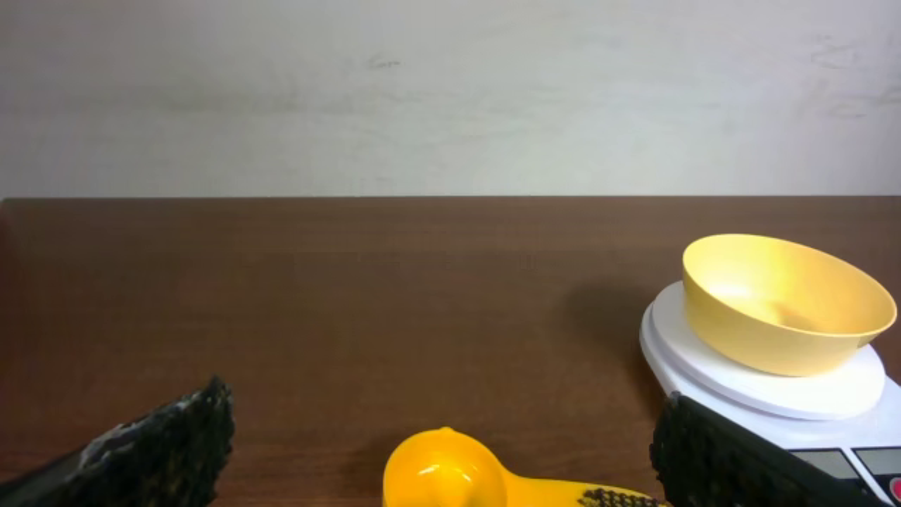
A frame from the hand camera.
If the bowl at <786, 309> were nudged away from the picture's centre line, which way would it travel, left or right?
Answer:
right
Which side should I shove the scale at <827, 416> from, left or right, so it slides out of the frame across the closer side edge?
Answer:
left
